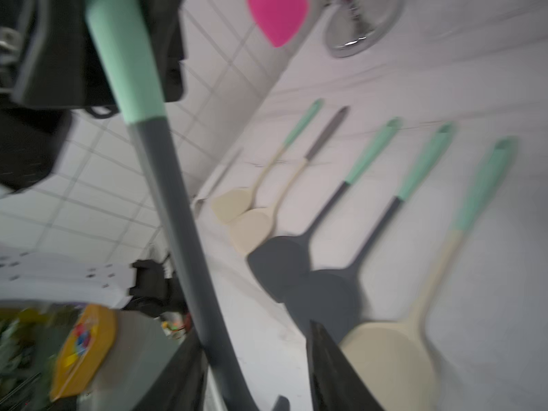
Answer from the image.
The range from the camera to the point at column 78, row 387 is 63.0 cm.
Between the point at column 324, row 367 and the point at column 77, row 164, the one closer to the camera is the point at column 324, row 367.
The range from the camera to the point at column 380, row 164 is 36.1 cm.
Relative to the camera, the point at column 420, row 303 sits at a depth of 27.4 cm.
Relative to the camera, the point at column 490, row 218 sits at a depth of 26.6 cm.
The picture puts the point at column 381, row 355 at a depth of 27.6 cm.
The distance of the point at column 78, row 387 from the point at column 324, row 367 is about 92.7 cm.
